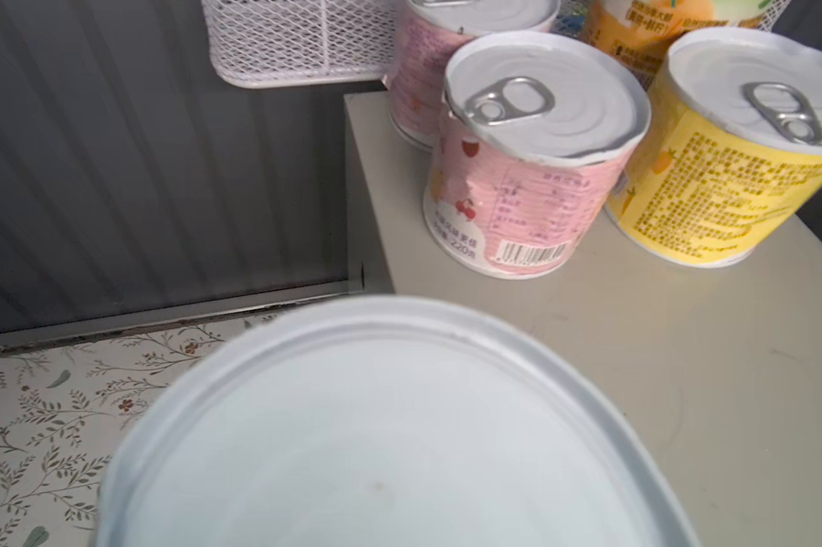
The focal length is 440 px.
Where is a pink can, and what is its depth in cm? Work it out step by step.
Position in the image: (545, 116)
Endpoints: (446, 107), (604, 200)
Apparent size = √((604 − 446)² + (200 − 107)²) = 183 px
Actual size ≈ 6.7 cm
Distance = focal length × actual size / apparent size = 440 × 6.7 / 183 = 16.1 cm
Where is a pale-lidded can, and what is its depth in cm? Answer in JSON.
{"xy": [764, 113], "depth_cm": 16.3}
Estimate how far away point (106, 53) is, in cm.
35.6
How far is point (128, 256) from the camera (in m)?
0.53
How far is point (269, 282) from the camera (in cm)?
62.6
